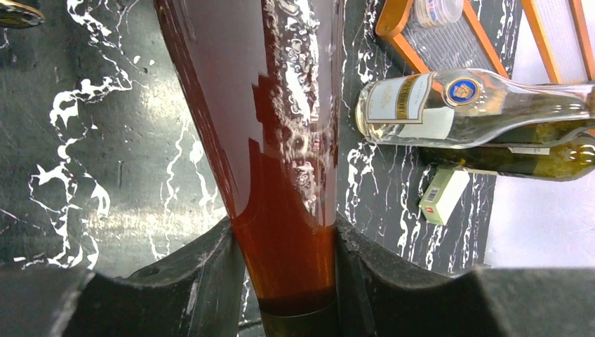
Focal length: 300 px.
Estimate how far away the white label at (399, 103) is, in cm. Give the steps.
True size: about 5.6 cm
Edge pixels: (399, 78), (399, 123)
Apparent size = 123 - 78 = 45 px
Distance from the camera = focal length * true size / apparent size = 300 * 5.6 / 45 = 37.3 cm
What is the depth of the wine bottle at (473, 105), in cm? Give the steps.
True size: about 8.3 cm
Edge pixels: (473, 69), (473, 146)
Apparent size = 146 - 69 = 77 px
Distance from the camera = focal length * true size / apparent size = 300 * 8.3 / 77 = 32.3 cm
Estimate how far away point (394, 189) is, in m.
0.487
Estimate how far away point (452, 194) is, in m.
0.539
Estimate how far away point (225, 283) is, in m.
0.086
